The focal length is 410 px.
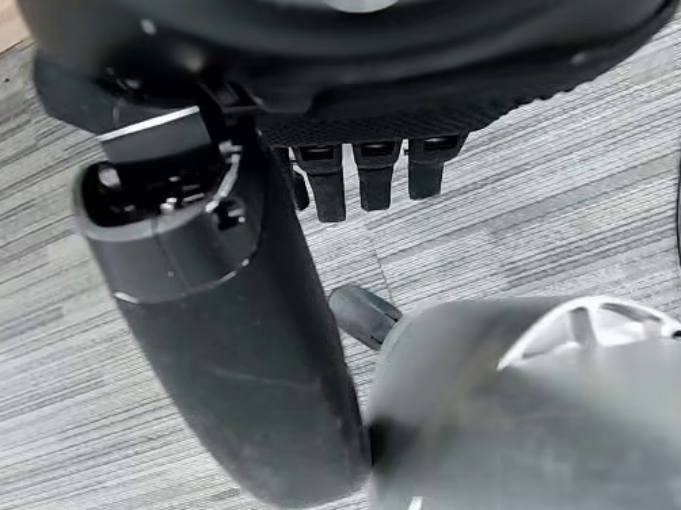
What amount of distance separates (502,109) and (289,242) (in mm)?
44

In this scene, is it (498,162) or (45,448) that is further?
(45,448)

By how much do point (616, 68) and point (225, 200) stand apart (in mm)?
643

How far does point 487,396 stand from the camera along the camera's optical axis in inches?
3.98

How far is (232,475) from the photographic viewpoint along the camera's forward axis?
3.52 inches

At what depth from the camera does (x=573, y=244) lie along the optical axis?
534 mm

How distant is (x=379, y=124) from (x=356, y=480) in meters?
0.081

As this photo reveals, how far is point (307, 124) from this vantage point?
2.70 inches

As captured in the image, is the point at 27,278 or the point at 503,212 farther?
the point at 27,278

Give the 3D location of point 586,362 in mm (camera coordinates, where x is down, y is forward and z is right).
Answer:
(25, 99, 58)

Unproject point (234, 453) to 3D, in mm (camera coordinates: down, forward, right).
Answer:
(40, 81, -21)

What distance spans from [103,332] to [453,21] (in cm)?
73.8

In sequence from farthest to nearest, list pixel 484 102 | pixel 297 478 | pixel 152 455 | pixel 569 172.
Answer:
pixel 152 455 → pixel 569 172 → pixel 297 478 → pixel 484 102

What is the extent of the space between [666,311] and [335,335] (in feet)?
1.934

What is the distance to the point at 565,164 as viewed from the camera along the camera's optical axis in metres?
0.538

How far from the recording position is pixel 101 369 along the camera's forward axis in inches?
25.54

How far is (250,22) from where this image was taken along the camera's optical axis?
0.044m

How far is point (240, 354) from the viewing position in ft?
0.220

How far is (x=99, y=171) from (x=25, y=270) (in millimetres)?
802

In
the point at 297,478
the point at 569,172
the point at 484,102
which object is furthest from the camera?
the point at 569,172

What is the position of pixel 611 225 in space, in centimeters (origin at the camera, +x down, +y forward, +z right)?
(-3.7, 52.8, 33.9)

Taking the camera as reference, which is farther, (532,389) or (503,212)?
(503,212)

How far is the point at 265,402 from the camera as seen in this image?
7.4 centimetres
